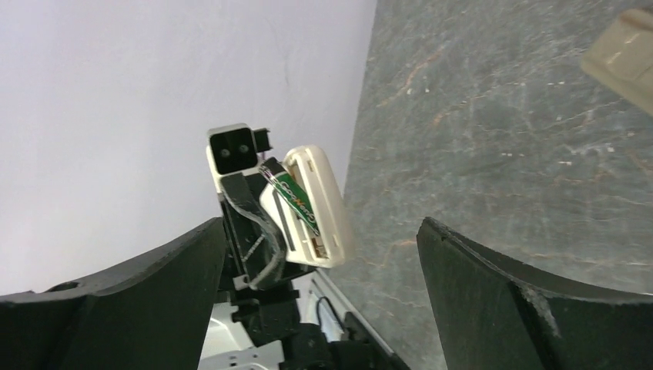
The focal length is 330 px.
Input: Does the green battery near (284, 188) lie closer than 0.012 m to the tips of the claw? Write 1 for yes and 0 for no.
Output: 0
